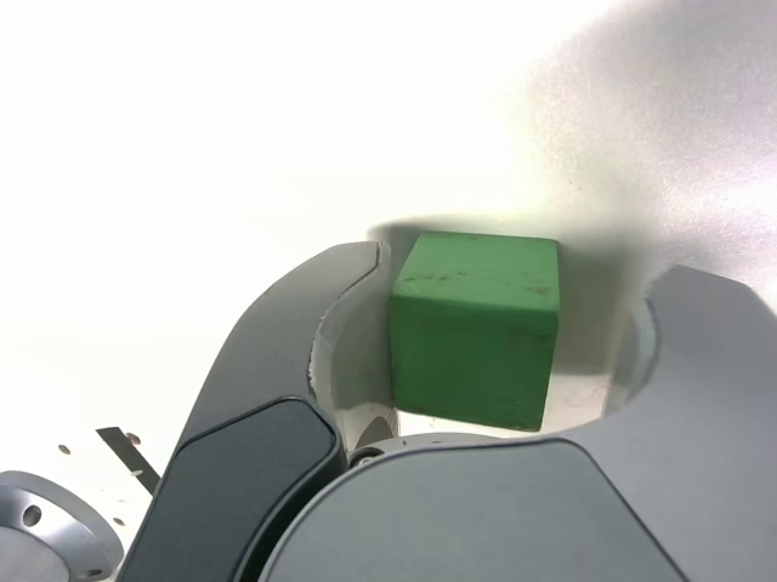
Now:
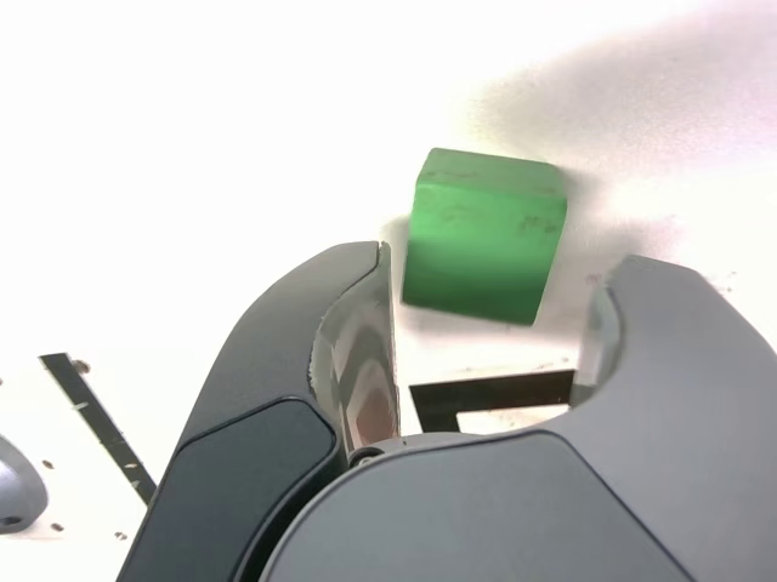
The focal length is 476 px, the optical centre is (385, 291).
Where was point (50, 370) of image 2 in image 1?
[107, 441]
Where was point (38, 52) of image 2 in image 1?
[51, 168]
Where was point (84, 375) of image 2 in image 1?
[136, 446]
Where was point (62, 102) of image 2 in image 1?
[77, 209]
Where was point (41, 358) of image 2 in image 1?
[98, 431]
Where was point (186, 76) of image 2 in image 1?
[180, 177]
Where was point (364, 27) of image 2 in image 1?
[343, 112]
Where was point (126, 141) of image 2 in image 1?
[137, 239]
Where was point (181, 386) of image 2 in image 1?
hidden
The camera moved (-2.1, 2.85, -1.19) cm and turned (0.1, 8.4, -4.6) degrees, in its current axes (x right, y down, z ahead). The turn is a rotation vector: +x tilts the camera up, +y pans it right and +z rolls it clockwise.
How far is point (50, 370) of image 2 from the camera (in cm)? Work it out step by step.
In image 1: (107, 441)
Lens distortion: small
With the camera's turn undone = (107, 441) rotated by (-0.1, -8.4, 4.6) degrees = (-9, 430)
Parallax in y = 430 - 370 = 60 px
Pixels from centre = 430 - 291 = 139 px
Depth = (focal length · move down - pixels from centre · move ahead) / parallax = (476 · 2.85 - 139 · (-1.19)) / 60 = (1356.6 - (-165.41)) / 60 = 1522.01 / 60 = 25.4 cm
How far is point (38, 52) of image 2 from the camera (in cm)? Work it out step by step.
In image 1: (51, 168)
Lens distortion: small
With the camera's turn undone = (51, 168) rotated by (-0.1, -8.4, 4.6) degrees = (-53, 121)
Parallax in x = -53 - 38 = -91 px
Pixels from centre = -53 - 385 = -438 px
Depth = (focal length · move right - pixels from centre · move ahead) / parallax = (476 · (-2.1) - (-438) · (-1.19)) / (-91) = (-999.6 - 521.22) / (-91) = -1520.82 / (-91) = 16.7 cm
